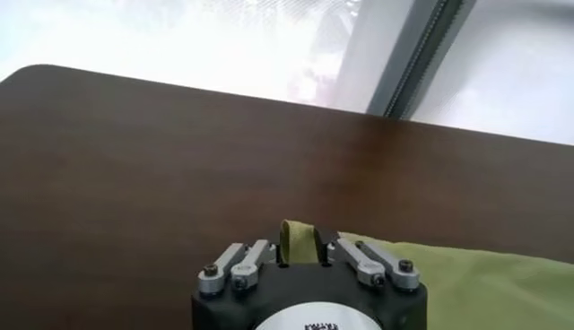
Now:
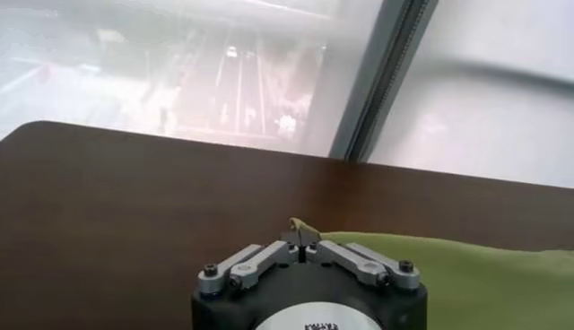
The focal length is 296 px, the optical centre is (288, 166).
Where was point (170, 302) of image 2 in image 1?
[190, 281]
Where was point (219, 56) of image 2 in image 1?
out of view
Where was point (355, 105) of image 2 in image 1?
[401, 52]
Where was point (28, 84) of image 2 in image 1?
[29, 25]
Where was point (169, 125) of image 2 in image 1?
[187, 75]
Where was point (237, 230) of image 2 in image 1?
[267, 196]
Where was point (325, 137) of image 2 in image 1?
[362, 91]
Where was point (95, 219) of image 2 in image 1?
[102, 178]
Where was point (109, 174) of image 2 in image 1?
[118, 126]
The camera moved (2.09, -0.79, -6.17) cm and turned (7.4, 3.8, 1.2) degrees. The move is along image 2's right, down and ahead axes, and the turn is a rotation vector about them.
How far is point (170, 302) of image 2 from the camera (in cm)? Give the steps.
Same point in image 1: (190, 281)
Lens distortion: small
With the camera's turn undone = (190, 281) rotated by (-7.4, -3.8, -1.2) degrees = (164, 334)
Disparity in y = 334 - 302 = 32 px
Pixels from centre = 334 - 166 = 168 px
Depth = (focal length * move down - pixels from centre * move ahead) / disparity = (296 * (-0.79) - 168 * (-6.17)) / 32 = (-233.84 - (-1036.56)) / 32 = 802.72 / 32 = 25.1 cm
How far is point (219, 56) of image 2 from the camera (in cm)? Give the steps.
Same point in image 1: out of view, so can't triangulate
Depth ~ 53.1 cm
